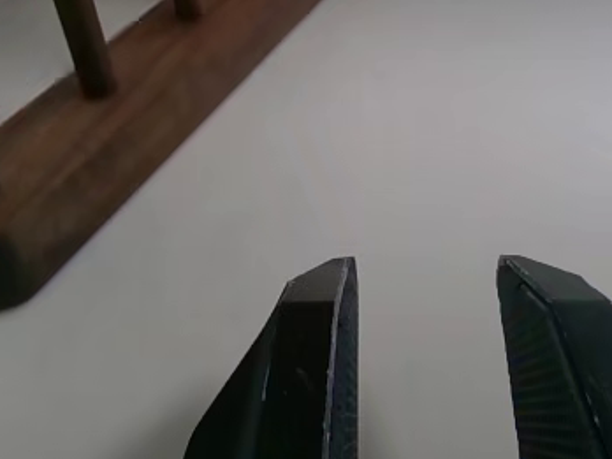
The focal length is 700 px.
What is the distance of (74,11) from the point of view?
14.5 cm

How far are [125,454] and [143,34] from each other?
104 millimetres

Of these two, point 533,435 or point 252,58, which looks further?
point 252,58

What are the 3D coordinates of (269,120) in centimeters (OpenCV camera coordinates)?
(-0.9, -2.9, 18.4)

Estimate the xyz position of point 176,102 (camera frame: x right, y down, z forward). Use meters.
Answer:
(-0.031, -0.031, 0.170)

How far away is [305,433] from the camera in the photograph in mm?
66

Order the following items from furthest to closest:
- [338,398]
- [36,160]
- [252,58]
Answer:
[252,58] > [36,160] > [338,398]

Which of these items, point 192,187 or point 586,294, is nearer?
point 586,294

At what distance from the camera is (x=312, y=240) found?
154mm

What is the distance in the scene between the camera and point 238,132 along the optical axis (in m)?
0.181

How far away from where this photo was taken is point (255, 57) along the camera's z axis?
198mm

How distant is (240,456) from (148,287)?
86 mm

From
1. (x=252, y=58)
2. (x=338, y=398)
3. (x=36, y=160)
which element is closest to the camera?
(x=338, y=398)

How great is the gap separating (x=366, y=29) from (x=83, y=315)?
124mm

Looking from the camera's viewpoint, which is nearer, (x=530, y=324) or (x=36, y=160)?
(x=530, y=324)

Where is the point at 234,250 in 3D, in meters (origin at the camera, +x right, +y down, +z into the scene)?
(-0.015, 0.005, 0.153)

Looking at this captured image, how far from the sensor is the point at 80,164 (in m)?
0.145

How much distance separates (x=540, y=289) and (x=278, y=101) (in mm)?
122

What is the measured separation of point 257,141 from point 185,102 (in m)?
0.020

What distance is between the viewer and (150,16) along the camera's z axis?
0.596 feet

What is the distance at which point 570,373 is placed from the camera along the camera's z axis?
6.8 centimetres

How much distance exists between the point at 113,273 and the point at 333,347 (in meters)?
0.087

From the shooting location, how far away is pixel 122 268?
0.495 feet
